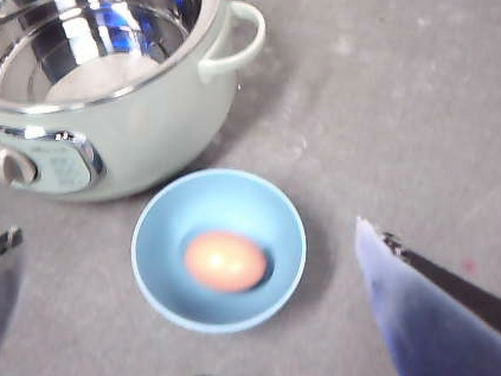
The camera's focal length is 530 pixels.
Is the egg over 3 centimetres across? Yes or no? Answer: Yes.
Judging by the image, which way, down or up, should the bowl at pixel 212,199 go to reach the egg? Answer: Down.
